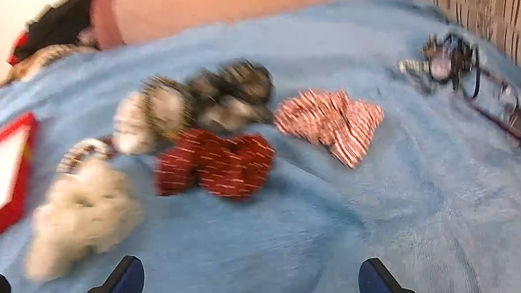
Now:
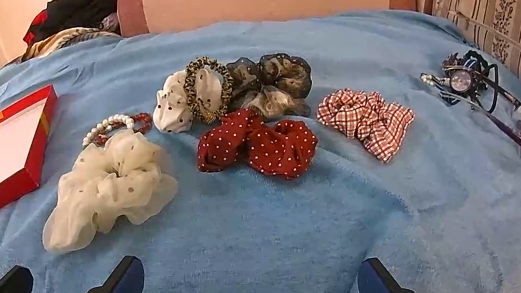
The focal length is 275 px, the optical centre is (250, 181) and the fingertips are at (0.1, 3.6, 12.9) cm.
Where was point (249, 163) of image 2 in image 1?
[205, 184]
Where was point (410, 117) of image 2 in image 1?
[377, 116]
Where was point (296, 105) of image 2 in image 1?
[257, 114]
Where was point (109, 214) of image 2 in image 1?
[78, 244]
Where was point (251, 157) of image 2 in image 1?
[206, 178]
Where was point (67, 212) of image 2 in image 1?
[43, 245]
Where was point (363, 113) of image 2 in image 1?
[325, 117]
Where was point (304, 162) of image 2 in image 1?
[258, 179]
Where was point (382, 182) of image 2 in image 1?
[340, 194]
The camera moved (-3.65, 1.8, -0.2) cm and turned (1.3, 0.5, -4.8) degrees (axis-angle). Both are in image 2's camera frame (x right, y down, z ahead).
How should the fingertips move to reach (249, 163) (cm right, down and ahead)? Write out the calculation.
Match in image 1: (205, 184)
Lens distortion: small
Without the rotation = (205, 184) rotated by (-1.3, -0.5, 4.8) degrees = (202, 186)
Disparity in x = 202 − 249 = -47 px
Pixels from centre = 202 − 250 = -48 px
Depth = (focal length × move right − pixels from centre × move ahead) ÷ disparity = (275 × (-3.65) − (-48) × (-0.2)) ÷ (-47) = (-1003.75 − 9.6) ÷ (-47) = -1013.35 ÷ (-47) = 21.6 cm
Right of the camera = (x − centre x) × depth ÷ focal length = (249 − 250) × 21.6 ÷ 275 = -0.1 cm
Down from the camera = (y − centre y) × depth ÷ focal length = (163 − 181) × 21.6 ÷ 275 = -1.4 cm
Offset = (right, down, depth) − fingertips = (-0.1, -1.4, 21.6) − (0.1, 3.6, 12.9) = (-0.2, -5.0, 8.7) cm
Would the fingertips close on that exact spot? no
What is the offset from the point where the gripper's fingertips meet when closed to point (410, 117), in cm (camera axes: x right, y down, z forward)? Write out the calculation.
Match in image 1: (377, 116)
Lens distortion: too large to triangulate
Depth by eye ≈ 22.9 cm
Right of the camera ≈ 15.4 cm
Down from the camera ≈ -6.2 cm
Offset = (right, down, depth) − fingertips = (15.4, -6.2, 22.9) − (0.1, 3.6, 12.9) = (15.3, -9.8, 10.0) cm
Would the fingertips close on that exact spot? no
